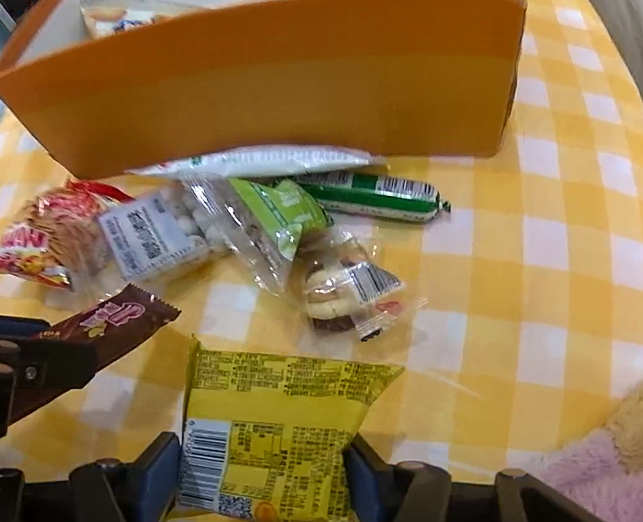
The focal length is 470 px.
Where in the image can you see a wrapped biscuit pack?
[342,286]

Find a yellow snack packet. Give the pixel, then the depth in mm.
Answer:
(281, 430), 121 mm

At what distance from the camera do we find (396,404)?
214 mm

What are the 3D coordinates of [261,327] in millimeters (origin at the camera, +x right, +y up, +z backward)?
(-31, -35, -242)

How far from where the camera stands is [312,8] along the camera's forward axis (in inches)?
7.49

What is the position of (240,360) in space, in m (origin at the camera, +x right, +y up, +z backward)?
(-0.024, -0.029, -0.135)

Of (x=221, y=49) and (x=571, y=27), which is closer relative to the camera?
(x=221, y=49)

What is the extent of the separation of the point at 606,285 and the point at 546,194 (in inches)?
2.49

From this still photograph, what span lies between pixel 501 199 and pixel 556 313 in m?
0.072

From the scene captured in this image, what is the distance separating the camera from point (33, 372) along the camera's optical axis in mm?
124

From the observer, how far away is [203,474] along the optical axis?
118mm

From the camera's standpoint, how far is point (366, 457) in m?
0.106

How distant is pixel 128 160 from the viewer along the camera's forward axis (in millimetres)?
289

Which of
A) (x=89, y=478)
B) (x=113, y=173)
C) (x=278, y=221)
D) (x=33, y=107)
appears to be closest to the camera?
(x=89, y=478)

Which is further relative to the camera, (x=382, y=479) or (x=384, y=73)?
(x=384, y=73)

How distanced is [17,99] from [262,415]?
24.3 centimetres

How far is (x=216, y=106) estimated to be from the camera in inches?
9.74

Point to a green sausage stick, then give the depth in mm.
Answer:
(367, 194), 247 mm

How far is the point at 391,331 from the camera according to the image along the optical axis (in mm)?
231

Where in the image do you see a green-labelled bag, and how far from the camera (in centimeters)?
[268,217], 21.2 centimeters

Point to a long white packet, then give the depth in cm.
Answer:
(257, 161), 23.1 cm

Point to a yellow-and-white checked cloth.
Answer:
(549, 261)

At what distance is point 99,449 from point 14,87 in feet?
0.717
